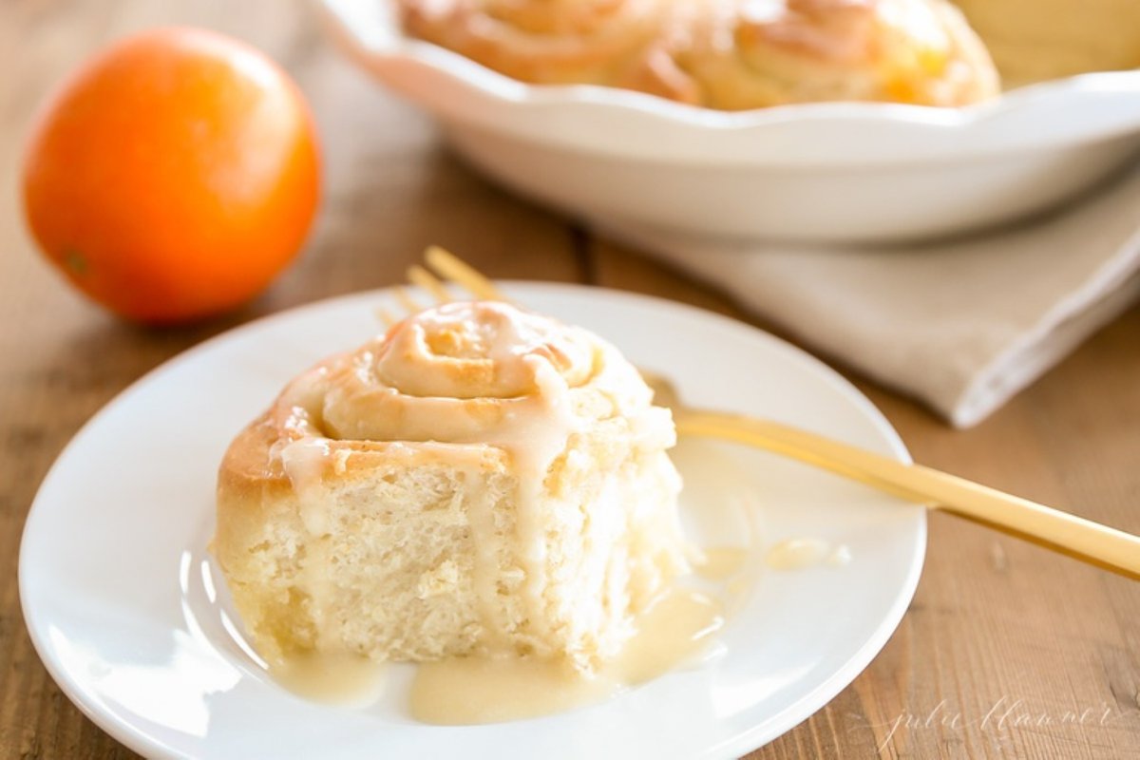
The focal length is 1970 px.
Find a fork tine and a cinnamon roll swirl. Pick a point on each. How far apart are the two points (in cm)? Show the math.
Fork tine: at (462, 274), depth ≈ 44.2 cm
Cinnamon roll swirl: at (452, 497), depth ≈ 34.9 cm
Difference across the image ≈ 4.5 cm
Depth difference = 44.2 - 34.9 = 9.3 cm
Distance = √(difference across the image² + depth difference²) = √(4.5² + 9.3²) = 10.3 cm
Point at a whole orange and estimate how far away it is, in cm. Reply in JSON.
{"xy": [173, 175], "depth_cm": 43.4}
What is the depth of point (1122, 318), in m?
0.463
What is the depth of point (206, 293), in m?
0.453
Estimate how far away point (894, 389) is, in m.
0.438
